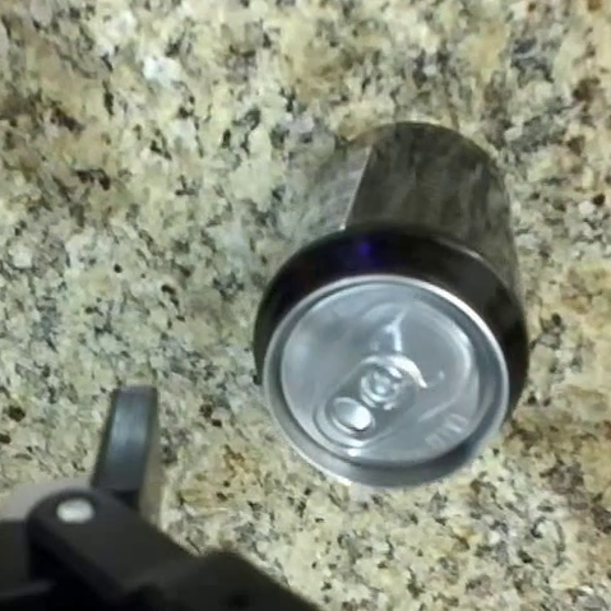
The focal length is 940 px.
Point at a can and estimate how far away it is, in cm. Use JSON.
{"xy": [388, 345], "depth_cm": 20.5}
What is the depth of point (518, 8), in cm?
28.1
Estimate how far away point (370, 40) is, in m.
0.29
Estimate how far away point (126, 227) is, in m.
0.34
